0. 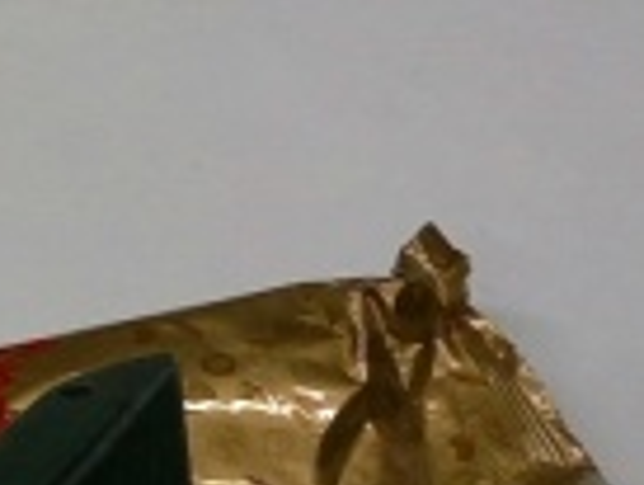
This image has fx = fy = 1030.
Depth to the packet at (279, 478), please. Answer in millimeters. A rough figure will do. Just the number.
172
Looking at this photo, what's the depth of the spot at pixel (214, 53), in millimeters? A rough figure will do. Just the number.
324
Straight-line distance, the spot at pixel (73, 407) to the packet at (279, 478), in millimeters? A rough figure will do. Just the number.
86
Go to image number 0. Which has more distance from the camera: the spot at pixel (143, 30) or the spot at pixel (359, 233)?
spot at pixel (143, 30)
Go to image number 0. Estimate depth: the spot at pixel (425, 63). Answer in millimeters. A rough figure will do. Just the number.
311
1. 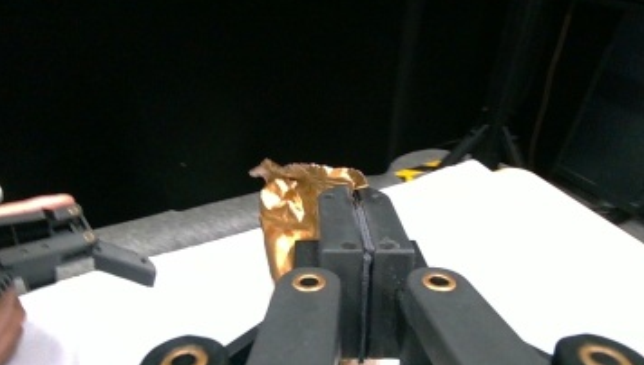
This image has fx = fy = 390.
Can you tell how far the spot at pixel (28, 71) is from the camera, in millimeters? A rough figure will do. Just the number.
770
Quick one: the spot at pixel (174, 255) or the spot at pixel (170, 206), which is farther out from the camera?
spot at pixel (170, 206)
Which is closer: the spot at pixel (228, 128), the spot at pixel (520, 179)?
spot at pixel (520, 179)
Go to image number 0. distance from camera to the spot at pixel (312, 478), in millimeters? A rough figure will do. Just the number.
171
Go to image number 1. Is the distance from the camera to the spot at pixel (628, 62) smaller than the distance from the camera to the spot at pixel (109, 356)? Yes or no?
no
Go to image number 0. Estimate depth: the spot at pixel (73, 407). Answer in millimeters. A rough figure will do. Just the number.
90
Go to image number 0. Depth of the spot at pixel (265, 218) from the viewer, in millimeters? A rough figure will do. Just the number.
259
